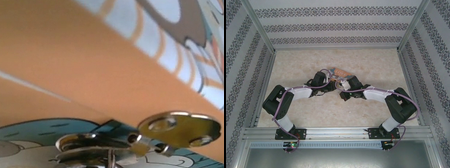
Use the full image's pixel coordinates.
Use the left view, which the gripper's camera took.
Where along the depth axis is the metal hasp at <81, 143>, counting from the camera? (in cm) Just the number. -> 7.6
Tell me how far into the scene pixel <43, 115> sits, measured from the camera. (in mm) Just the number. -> 66
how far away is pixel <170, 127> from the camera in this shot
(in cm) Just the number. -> 6.6
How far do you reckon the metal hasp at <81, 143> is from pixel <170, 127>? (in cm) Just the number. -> 2.4
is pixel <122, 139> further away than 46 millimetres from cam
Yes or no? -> Yes
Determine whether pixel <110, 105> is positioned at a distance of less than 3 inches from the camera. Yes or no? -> Yes
